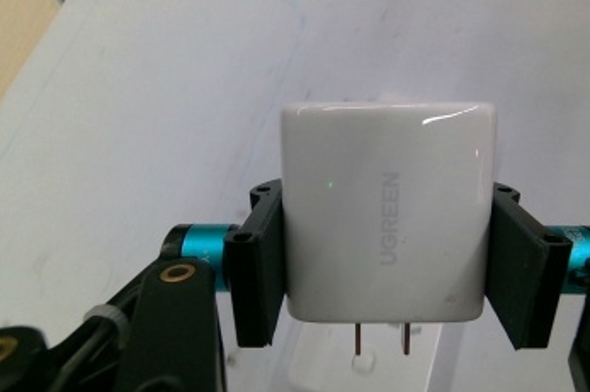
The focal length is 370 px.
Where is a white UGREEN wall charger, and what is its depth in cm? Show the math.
Location: (388, 163)
Edge pixels: (389, 106), (389, 321)
Apparent size = 321 - 106 = 215 px
Real size ≈ 5.2 cm
Distance from the camera = focal length * real size / apparent size = 370 * 5.2 / 215 = 8.9 cm
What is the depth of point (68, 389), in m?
0.06
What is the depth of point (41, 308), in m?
0.25
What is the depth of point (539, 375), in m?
0.26
